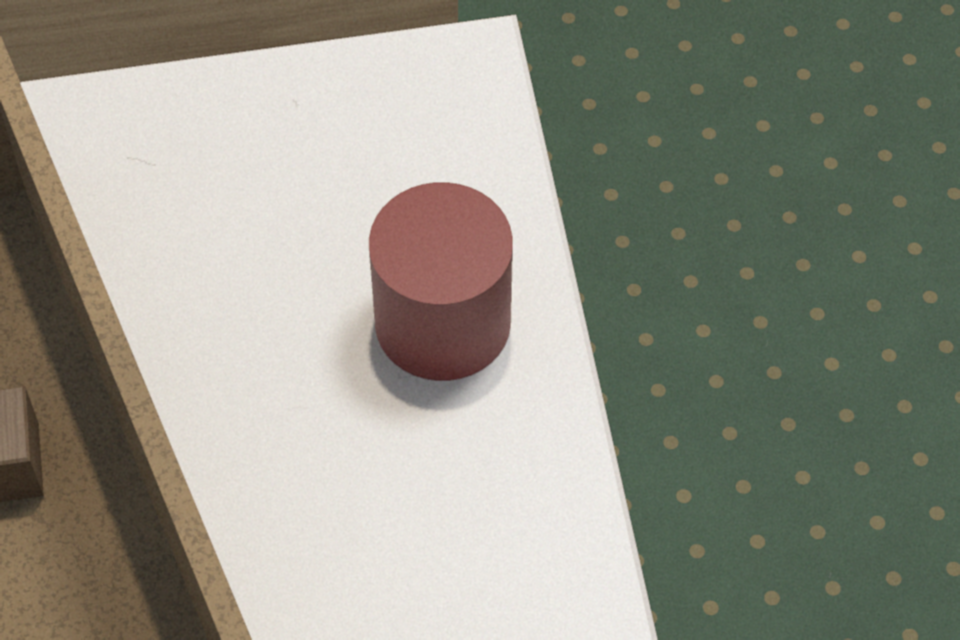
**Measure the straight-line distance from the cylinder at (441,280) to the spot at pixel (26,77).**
The distance from the cylinder at (441,280) to the spot at pixel (26,77) is 0.483 meters.

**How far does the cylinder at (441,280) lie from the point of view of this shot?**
The cylinder at (441,280) lies at roughly 0.686 meters from the camera.

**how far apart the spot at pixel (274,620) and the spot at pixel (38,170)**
The estimated distance from the spot at pixel (38,170) to the spot at pixel (274,620) is 0.155 meters.

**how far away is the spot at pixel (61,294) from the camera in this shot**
In this image, the depth of the spot at pixel (61,294) is roughly 0.737 meters.

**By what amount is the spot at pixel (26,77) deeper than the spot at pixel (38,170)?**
The distance from the camera to the spot at pixel (26,77) exceeds that to the spot at pixel (38,170) by 0.430 meters.

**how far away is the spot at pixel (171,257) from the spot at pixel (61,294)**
The direct distance between the spot at pixel (61,294) and the spot at pixel (171,257) works out to 0.039 meters.

